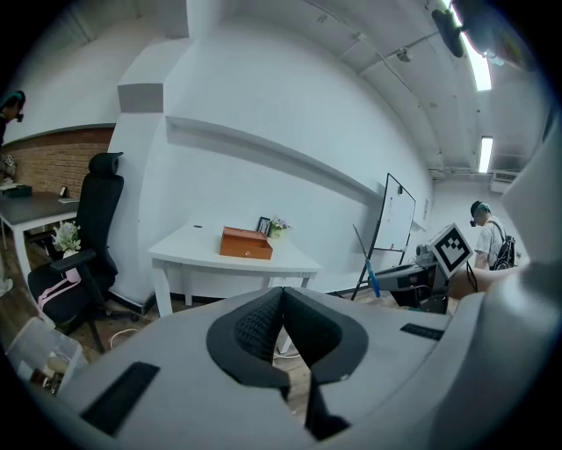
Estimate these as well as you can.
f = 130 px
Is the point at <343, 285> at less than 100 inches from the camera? Yes
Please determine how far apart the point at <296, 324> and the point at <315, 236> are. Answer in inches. My estimate is 56.1 inches.
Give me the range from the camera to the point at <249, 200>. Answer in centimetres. I'd say 114.3 centimetres.
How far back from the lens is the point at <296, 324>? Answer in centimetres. Estimated at 8.5 centimetres.
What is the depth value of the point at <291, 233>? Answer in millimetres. It's roughly 1339 millimetres from the lens.
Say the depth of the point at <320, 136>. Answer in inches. About 44.2 inches.
